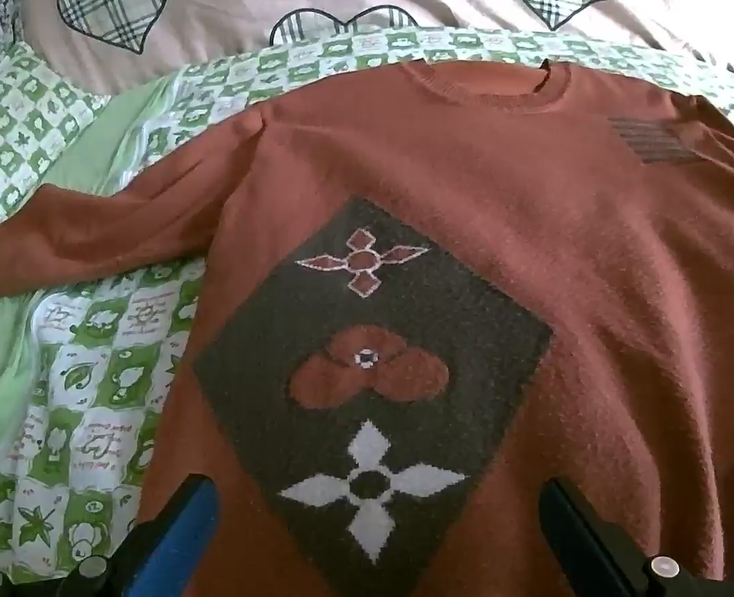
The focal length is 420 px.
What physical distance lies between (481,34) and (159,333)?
0.520 m

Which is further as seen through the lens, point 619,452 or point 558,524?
point 619,452

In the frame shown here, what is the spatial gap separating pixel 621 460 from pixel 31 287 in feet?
1.390

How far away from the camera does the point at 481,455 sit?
0.504 ft

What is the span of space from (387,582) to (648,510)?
0.108 m

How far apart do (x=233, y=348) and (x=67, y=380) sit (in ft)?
0.388

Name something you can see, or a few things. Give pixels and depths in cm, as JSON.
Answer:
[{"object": "green-and-white checked sheet", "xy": [68, 407], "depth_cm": 19.4}, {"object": "dark diamond panel", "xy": [374, 407], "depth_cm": 17.6}, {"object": "rust-orange knitted sweater", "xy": [623, 284], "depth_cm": 20.8}]

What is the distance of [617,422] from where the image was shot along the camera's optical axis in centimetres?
15.2

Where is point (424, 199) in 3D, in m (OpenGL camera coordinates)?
(0.038, 0.067, -0.274)

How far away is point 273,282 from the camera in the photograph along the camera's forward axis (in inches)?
9.19

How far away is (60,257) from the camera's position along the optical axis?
0.976 ft

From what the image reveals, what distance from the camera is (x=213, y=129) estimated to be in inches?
15.23

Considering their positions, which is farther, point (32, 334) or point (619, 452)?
point (32, 334)

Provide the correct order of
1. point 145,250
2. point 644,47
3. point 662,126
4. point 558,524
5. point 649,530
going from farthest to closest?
1. point 644,47
2. point 662,126
3. point 145,250
4. point 649,530
5. point 558,524

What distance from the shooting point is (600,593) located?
62 millimetres

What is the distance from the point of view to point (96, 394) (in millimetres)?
203

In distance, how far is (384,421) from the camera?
17.1 cm

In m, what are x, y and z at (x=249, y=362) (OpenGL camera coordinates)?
(-0.058, -0.030, -0.199)
